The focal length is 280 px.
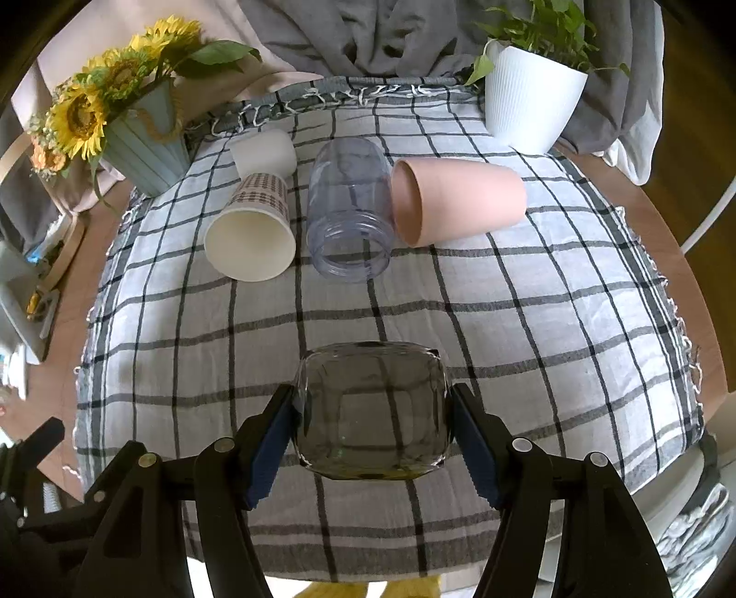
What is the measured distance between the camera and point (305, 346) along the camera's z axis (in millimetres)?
203

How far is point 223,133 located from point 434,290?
441mm

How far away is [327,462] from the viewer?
8.7 cm

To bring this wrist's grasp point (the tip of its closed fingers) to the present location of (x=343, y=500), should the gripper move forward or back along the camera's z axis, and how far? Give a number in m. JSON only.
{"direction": "forward", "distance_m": 0.027}

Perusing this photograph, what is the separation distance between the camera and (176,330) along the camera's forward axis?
0.700ft

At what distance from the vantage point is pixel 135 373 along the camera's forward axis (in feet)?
0.645

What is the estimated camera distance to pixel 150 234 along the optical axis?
0.895 feet

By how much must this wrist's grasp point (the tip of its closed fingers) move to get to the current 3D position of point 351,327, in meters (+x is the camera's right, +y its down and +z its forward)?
(-0.016, -0.028, 0.078)

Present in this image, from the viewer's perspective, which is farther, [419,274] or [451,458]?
[419,274]

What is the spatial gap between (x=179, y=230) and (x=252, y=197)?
0.163 meters

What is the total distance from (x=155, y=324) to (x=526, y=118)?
1.602 ft

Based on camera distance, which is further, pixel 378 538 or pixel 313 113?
pixel 313 113

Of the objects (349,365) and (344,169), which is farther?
(344,169)

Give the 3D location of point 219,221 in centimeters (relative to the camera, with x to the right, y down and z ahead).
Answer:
(-10.9, -6.7, 17.4)

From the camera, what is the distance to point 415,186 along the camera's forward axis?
202 millimetres

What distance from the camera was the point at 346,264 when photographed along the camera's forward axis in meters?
0.221

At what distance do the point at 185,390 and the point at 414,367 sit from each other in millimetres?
196

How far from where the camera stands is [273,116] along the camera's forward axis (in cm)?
36.3

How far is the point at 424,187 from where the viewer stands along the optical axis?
0.175 m

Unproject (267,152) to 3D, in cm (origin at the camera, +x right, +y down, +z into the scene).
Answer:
(-10.6, -16.5, 23.8)

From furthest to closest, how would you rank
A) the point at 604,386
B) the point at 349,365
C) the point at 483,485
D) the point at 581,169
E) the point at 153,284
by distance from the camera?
the point at 581,169, the point at 153,284, the point at 604,386, the point at 349,365, the point at 483,485

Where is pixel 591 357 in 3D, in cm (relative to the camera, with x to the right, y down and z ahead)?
(18.4, 3.4, 18.3)

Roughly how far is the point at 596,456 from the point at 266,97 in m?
0.571

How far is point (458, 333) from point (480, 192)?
0.109m

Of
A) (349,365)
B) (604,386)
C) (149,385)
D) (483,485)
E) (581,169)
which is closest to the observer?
(483,485)

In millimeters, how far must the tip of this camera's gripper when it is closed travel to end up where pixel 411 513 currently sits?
96

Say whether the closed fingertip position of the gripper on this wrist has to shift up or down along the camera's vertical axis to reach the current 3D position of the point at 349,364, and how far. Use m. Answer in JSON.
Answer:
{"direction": "up", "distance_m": 0.019}
